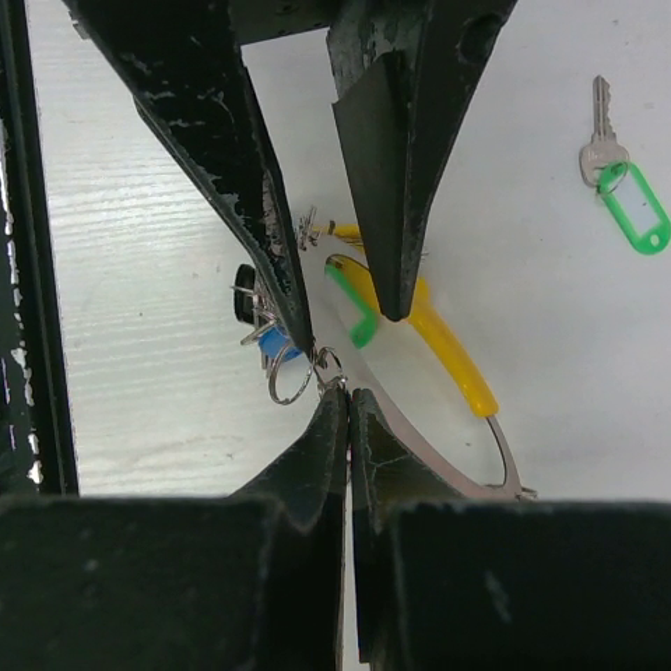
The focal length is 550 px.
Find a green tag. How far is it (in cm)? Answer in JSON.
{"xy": [632, 203], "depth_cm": 25.8}
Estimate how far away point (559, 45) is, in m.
0.26
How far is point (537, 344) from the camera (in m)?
0.25
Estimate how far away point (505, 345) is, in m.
0.25
